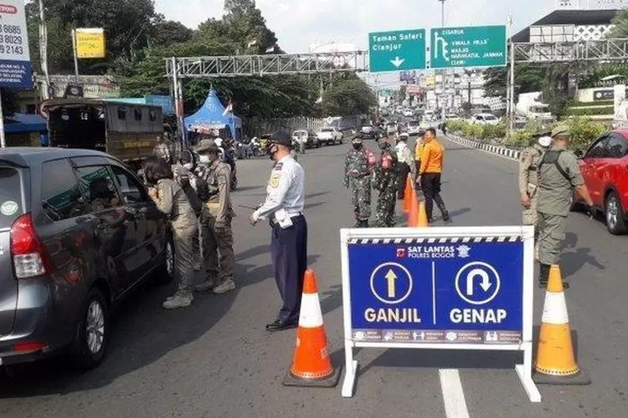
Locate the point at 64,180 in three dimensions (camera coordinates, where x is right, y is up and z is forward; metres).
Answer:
(-1.85, 0.21, 4.95)

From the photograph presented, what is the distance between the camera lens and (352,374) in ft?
15.0

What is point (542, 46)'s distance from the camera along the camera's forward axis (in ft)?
114

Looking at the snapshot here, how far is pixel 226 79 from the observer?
42.9m

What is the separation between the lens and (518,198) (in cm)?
1429

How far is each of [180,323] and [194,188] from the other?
67.5 inches

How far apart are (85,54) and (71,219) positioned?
148 feet

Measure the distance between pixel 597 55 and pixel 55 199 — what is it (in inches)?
1394

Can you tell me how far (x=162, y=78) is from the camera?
1633 inches

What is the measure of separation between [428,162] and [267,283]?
477 cm

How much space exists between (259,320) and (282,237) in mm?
993

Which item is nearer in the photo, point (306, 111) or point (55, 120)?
point (55, 120)

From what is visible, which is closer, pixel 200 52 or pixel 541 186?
pixel 541 186

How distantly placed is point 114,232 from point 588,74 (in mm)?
64157

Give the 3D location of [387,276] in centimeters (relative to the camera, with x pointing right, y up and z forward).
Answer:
(49, -45, 443)

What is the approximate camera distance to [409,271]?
4.40 metres

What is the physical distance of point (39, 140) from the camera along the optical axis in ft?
88.8

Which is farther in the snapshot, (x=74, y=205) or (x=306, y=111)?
(x=306, y=111)

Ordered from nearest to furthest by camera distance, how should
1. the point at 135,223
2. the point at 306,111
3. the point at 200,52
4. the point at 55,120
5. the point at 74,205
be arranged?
the point at 74,205 → the point at 135,223 → the point at 55,120 → the point at 200,52 → the point at 306,111

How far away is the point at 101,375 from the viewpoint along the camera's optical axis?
4.84 m

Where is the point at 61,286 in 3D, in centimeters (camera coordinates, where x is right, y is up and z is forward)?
(-166, -51, 439)

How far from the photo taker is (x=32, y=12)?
58.0 meters

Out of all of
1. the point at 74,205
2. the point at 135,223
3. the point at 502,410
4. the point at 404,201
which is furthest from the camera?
the point at 404,201
